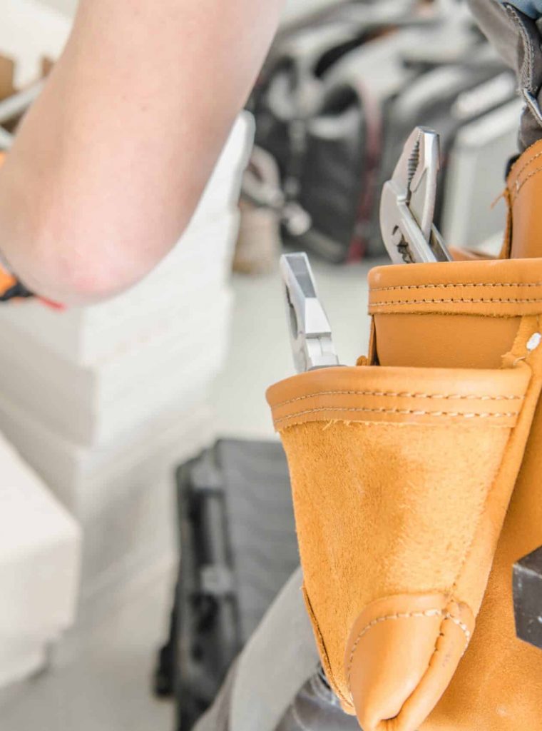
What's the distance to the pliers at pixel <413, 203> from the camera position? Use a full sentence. The estimated depth of the pliers at pixel <413, 203> from the camera is 861 mm.
